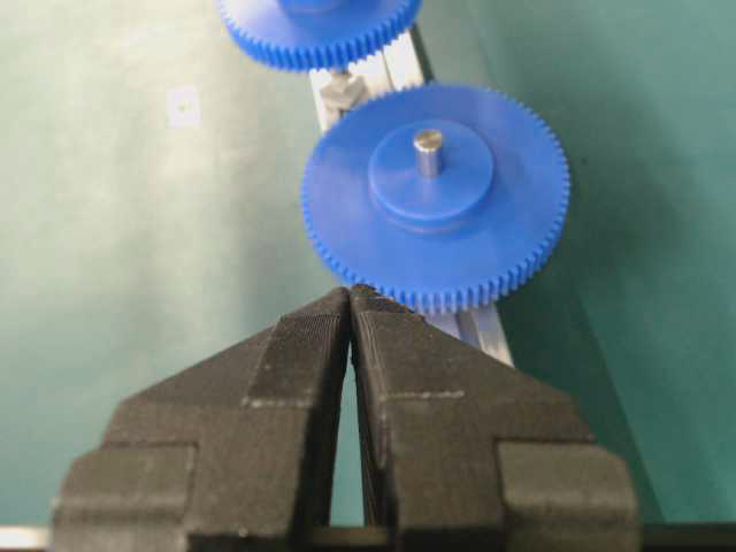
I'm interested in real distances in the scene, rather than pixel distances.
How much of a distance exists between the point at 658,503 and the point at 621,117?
7.99 inches

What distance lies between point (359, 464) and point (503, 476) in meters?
0.26

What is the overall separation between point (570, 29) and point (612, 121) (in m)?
0.07

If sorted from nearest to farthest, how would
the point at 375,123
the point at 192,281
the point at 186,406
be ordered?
the point at 186,406 < the point at 375,123 < the point at 192,281

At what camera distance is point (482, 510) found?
0.07 meters

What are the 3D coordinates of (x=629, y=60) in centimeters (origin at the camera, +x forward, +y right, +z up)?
(41.7, 14.9, 12.7)

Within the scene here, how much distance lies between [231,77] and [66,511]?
1.344 ft

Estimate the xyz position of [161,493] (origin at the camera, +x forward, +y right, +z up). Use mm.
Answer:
(69, -19, -19)

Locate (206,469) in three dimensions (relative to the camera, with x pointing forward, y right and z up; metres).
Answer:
(0.072, -0.015, -0.018)

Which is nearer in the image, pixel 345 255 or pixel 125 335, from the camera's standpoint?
pixel 345 255

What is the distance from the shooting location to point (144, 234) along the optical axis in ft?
1.31

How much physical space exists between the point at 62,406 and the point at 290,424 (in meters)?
0.31

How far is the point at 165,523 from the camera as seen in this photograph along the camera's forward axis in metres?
0.07

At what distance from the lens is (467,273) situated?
309 mm

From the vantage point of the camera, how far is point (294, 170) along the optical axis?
408 mm

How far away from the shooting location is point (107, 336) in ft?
1.22

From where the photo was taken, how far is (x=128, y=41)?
473 mm

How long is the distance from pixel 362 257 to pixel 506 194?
68mm

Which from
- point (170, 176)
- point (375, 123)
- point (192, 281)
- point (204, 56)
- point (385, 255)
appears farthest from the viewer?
point (204, 56)

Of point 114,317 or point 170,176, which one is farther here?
point 170,176

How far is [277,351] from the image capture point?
106mm

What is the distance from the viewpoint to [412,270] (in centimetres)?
31.3
